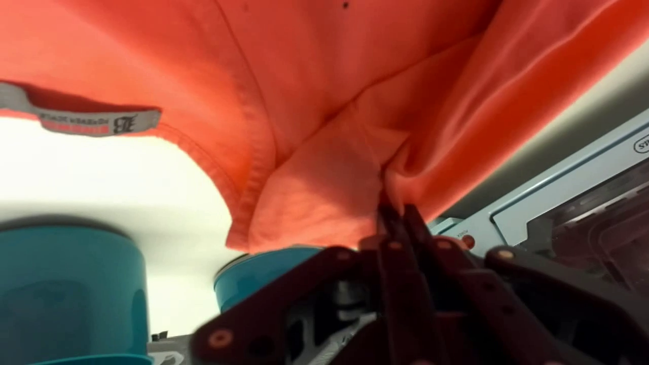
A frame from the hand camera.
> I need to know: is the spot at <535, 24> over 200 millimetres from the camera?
No.
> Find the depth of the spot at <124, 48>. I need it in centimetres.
13.4 centimetres.
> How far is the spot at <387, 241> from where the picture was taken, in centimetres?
13.0 centimetres.
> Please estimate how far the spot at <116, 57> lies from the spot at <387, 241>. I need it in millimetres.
121 millimetres.
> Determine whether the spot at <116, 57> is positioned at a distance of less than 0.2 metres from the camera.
Yes.
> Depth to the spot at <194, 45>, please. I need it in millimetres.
141 millimetres.
